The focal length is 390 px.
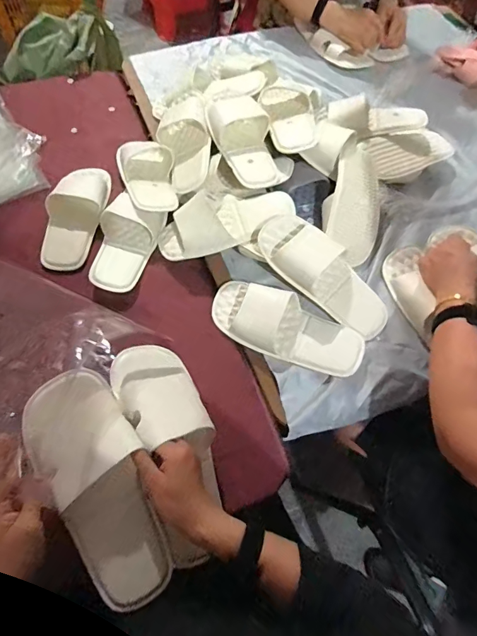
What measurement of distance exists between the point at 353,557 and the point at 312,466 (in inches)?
9.17

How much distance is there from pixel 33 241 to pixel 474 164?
874 mm

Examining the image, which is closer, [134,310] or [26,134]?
[134,310]

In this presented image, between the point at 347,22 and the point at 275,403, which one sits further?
the point at 347,22

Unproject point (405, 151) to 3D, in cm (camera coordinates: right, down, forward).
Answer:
(31.7, -31.6, 75.0)

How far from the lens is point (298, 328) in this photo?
627 millimetres

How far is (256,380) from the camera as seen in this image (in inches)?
23.99

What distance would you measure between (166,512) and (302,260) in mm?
393

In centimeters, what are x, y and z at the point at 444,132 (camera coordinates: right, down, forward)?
(44.2, -39.7, 84.7)

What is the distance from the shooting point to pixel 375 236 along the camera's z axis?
69.0 centimetres

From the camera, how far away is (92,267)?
0.653 meters

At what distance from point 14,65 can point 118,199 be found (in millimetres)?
697

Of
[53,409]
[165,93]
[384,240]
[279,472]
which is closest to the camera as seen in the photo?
[53,409]

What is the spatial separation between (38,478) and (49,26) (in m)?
1.234

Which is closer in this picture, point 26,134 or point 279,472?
point 279,472

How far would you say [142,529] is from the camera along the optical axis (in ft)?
1.517

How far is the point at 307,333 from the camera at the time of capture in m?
0.625

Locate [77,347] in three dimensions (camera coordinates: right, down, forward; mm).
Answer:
(-237, 43, 580)

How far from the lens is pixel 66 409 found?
1.509 feet

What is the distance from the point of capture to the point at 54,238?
0.681 meters

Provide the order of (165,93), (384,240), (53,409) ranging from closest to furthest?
1. (53,409)
2. (384,240)
3. (165,93)

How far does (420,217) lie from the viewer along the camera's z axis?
73.4cm

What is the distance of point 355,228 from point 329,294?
13.1 cm
